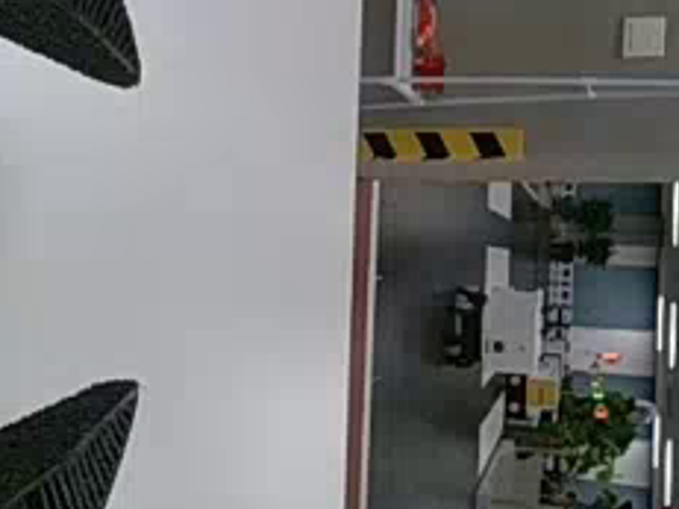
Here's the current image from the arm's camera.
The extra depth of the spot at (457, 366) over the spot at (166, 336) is 4830 millimetres.
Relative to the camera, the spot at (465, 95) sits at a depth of 2053 millimetres.
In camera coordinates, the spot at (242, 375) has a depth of 447 millimetres.
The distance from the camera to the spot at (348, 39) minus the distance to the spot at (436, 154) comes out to -1549 millimetres.
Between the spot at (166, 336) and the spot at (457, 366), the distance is 5022 millimetres.
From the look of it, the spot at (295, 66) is 492 millimetres from the camera.
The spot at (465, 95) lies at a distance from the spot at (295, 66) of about 1668 millimetres.
